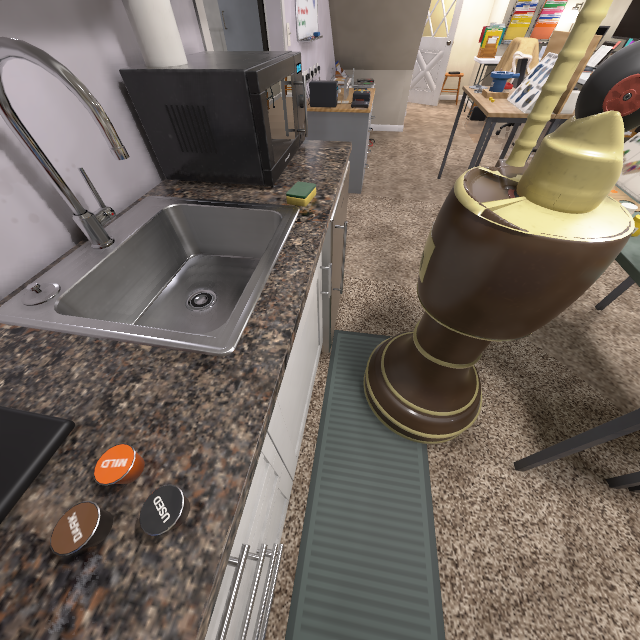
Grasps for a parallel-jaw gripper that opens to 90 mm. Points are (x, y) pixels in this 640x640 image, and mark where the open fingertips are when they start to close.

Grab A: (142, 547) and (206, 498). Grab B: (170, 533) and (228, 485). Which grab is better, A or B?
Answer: A

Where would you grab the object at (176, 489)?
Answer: [[157, 548], [186, 478]]

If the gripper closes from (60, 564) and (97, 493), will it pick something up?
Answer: Yes

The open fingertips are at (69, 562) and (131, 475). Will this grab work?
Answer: No

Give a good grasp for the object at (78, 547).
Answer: [[70, 563], [121, 506]]

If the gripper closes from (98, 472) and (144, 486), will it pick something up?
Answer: Yes

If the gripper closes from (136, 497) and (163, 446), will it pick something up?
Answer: No

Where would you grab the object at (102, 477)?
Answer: [[107, 494], [136, 443]]

